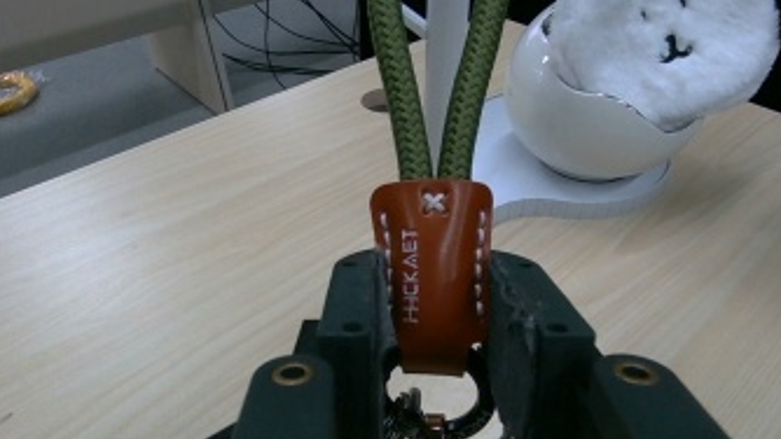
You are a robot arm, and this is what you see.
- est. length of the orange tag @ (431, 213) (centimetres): 4
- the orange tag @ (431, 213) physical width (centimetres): 2
